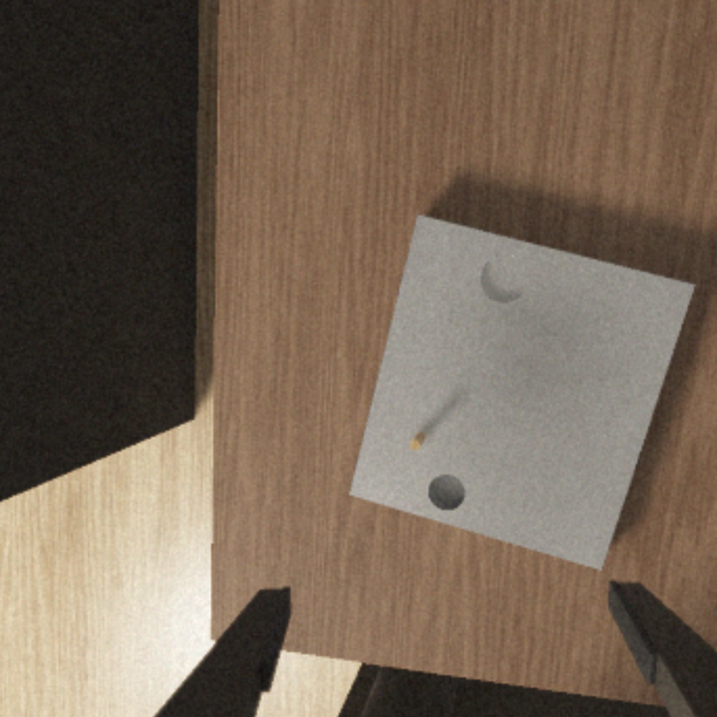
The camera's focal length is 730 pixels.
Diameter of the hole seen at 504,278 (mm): 26 millimeters
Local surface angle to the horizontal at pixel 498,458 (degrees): 0°
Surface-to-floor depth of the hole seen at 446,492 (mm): 18 millimeters
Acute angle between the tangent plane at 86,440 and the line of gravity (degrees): 0°
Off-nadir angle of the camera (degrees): 15°
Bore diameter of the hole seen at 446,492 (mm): 21 millimeters
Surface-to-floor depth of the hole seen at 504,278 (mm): 4 millimeters
